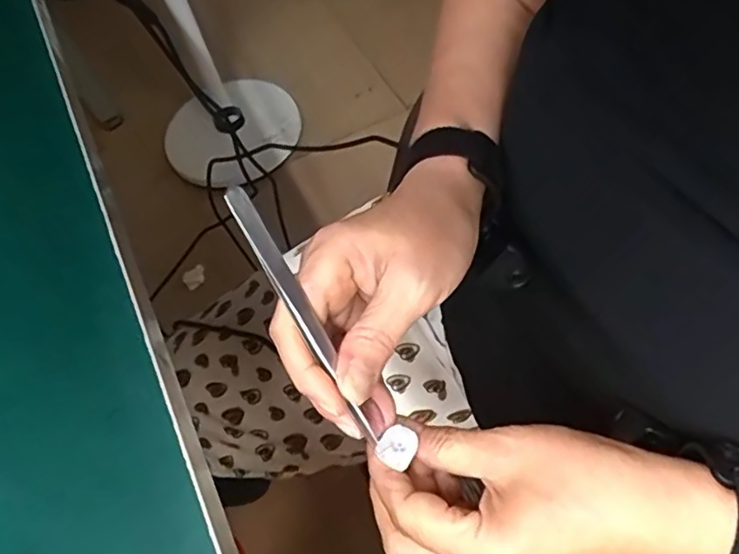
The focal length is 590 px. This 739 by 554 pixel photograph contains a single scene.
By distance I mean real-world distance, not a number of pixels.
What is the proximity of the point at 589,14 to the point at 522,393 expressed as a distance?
0.22 metres

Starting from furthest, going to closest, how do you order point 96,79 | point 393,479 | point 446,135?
point 96,79, point 446,135, point 393,479

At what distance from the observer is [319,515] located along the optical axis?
0.83 metres

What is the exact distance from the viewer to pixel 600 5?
275 mm

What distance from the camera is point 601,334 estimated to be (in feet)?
1.01

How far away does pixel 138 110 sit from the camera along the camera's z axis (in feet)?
4.12

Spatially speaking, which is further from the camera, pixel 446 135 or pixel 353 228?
pixel 446 135

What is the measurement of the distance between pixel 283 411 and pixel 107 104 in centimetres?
89.5

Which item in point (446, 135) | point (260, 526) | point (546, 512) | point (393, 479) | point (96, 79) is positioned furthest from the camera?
point (96, 79)

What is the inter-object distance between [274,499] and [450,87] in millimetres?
692

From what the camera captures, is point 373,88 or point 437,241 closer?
point 437,241

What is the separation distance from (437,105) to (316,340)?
167 mm

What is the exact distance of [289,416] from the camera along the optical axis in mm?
496

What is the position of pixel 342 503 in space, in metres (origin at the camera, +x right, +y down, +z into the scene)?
(-0.039, 0.322, 0.838)

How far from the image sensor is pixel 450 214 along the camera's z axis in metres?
0.28

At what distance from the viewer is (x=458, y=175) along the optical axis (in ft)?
0.98

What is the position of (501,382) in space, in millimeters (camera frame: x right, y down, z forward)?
(88, 71, 391)

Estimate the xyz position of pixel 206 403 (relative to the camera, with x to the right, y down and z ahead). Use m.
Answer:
(-0.142, 0.111, 0.517)

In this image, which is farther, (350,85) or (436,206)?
(350,85)

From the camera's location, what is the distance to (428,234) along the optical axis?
266 mm

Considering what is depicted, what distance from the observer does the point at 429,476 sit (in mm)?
288

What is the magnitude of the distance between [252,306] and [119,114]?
0.88m

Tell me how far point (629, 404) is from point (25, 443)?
28.2 cm
